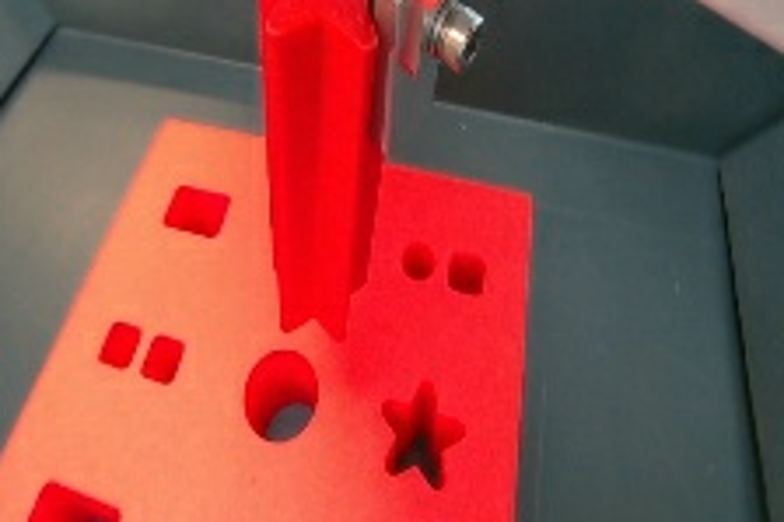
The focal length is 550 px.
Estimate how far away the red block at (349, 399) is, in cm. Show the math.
Actual span ≈ 23.1 cm
Edge pixels: (41, 381), (519, 409)
Apparent span = sqrt((519 - 41)^2 + (409 - 381)^2) = 479 px
Depth = focal length * actual span / apparent span = 550 * 23.1 / 479 = 26.5 cm
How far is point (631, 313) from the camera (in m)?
0.32
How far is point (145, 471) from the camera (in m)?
0.25
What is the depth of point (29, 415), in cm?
26.3
